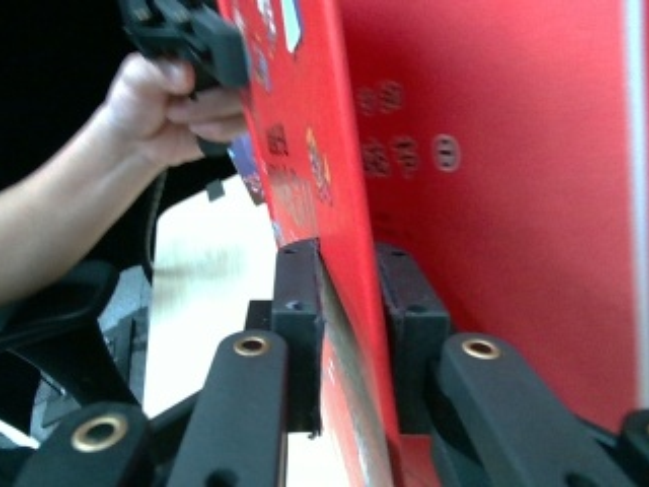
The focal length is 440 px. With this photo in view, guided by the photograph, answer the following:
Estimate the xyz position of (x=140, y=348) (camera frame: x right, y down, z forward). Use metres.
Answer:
(-0.650, 0.369, 1.515)

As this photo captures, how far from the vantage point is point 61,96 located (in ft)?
3.25

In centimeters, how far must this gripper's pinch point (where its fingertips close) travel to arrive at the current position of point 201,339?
28.3

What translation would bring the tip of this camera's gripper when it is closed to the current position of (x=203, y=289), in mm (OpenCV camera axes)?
(-117, 37, 302)

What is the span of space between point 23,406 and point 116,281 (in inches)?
33.49

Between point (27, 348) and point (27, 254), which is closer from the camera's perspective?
point (27, 254)

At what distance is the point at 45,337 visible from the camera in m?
0.45

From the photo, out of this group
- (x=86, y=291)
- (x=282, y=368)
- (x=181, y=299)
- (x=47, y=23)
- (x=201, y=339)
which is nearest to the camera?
(x=282, y=368)

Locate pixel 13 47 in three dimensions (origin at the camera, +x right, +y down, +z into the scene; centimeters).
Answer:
(-67.0, -42.2, 89.8)

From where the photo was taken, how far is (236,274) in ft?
1.35

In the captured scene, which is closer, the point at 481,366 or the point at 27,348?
the point at 481,366

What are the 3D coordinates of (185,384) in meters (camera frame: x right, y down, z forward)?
(-0.108, 0.109, 0.335)

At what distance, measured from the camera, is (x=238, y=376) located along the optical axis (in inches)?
2.45

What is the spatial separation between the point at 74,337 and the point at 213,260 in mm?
187

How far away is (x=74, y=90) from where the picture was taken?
0.99 meters

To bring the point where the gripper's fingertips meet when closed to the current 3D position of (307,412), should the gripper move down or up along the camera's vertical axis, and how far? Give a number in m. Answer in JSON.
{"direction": "down", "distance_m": 0.024}

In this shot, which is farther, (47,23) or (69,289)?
(47,23)

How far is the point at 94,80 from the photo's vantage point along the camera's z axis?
99.5 centimetres

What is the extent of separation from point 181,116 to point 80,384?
1.257 ft

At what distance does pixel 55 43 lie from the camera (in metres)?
0.92

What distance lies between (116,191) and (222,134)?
0.12 meters

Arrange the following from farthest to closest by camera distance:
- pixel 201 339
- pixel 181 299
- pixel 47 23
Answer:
pixel 47 23 > pixel 181 299 > pixel 201 339

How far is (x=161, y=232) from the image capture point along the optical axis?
0.53 meters

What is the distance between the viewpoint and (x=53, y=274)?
416 millimetres

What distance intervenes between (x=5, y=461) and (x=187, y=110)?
0.37 m

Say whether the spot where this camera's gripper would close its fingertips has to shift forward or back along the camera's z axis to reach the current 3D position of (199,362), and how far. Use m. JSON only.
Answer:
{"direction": "forward", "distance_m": 0.234}

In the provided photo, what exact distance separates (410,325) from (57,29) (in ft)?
3.70
